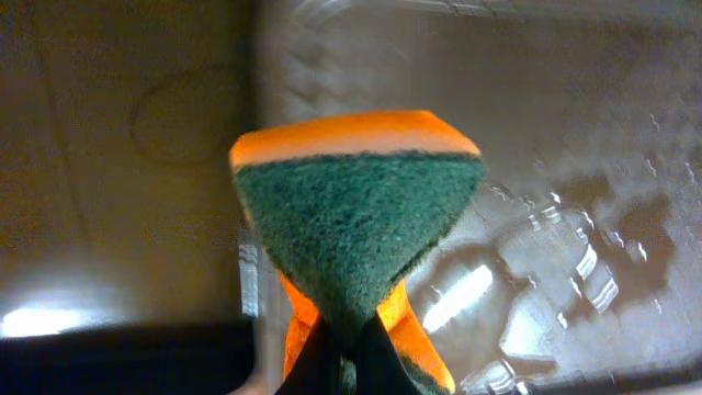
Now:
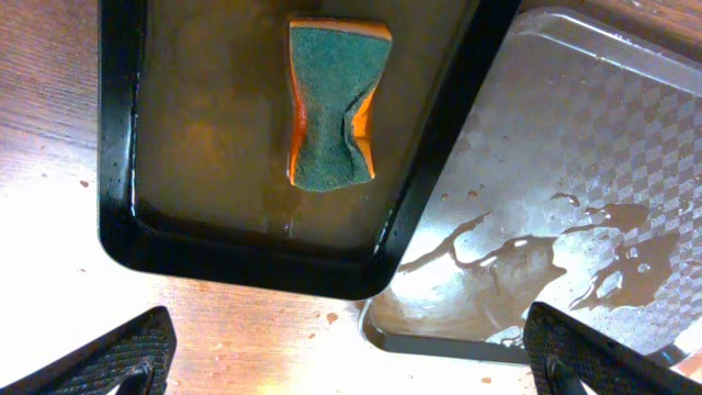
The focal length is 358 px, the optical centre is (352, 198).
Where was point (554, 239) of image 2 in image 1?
[499, 244]
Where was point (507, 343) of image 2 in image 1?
[495, 385]
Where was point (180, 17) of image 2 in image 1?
out of view
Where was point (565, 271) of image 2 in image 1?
[533, 280]
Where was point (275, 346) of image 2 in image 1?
out of view
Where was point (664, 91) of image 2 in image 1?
[559, 21]
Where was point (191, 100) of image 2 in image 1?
out of view
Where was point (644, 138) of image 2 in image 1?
[561, 87]
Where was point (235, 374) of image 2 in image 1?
out of view
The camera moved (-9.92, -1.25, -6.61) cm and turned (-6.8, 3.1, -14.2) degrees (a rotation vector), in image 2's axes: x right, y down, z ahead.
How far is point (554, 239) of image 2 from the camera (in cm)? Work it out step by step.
In image 1: (499, 244)
Lens distortion: small
With the camera's turn undone = (499, 244) rotated by (6.8, -3.1, 14.2) degrees = (465, 232)
Disparity in x = 465 - 554 = -89 px
Pixels from centre = 465 - 352 = 113 px
Depth = (focal length * move right - pixels from centre * move ahead) / disparity = (358 * (-9.92) - 113 * (-6.61)) / (-89) = (-3551.36 - (-746.93)) / (-89) = -2804.43 / (-89) = 31.5 cm
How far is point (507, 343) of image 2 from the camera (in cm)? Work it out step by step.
In image 1: (495, 385)
Lens distortion: small
With the camera's turn undone = (495, 385) rotated by (6.8, -3.1, 14.2) degrees = (425, 356)
Disparity in x = 425 - 507 = -82 px
Pixels from centre = 425 - 352 = 73 px
Depth = (focal length * move right - pixels from centre * move ahead) / disparity = (358 * (-9.92) - 73 * (-6.61)) / (-82) = (-3551.36 - (-482.53)) / (-82) = -3068.83 / (-82) = 37.4 cm
